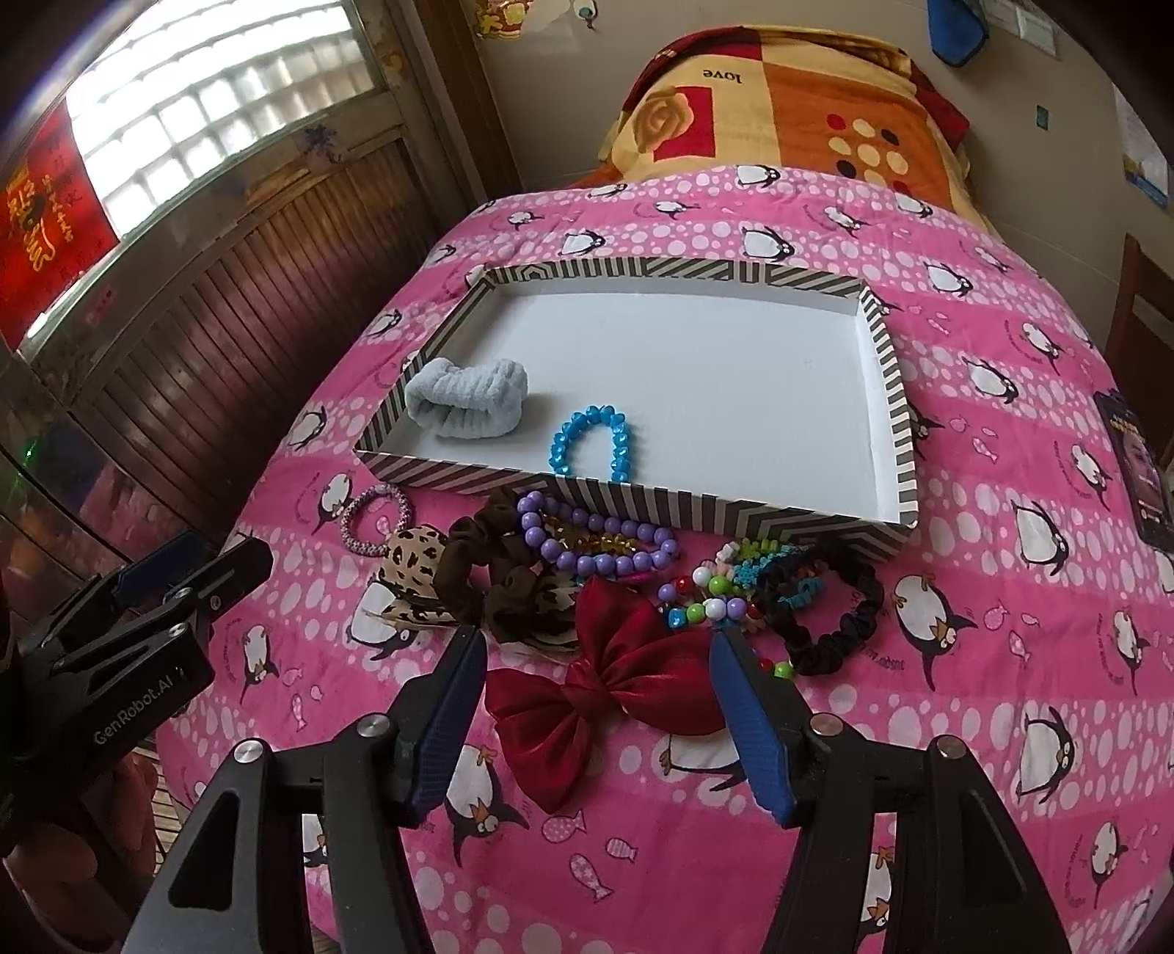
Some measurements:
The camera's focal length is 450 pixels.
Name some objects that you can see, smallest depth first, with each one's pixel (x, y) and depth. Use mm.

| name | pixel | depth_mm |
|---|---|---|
| black scrunchie | [778, 579] | 180 |
| white striped box | [874, 539] | 181 |
| dark red bow | [631, 663] | 185 |
| dark brown scrunchie | [519, 604] | 195 |
| colorful bead bracelet | [707, 594] | 204 |
| purple bead bracelet | [531, 507] | 216 |
| light blue plush scrunchie | [445, 398] | 264 |
| pink beaded bracelet | [350, 541] | 266 |
| blue bead bracelet | [579, 422] | 273 |

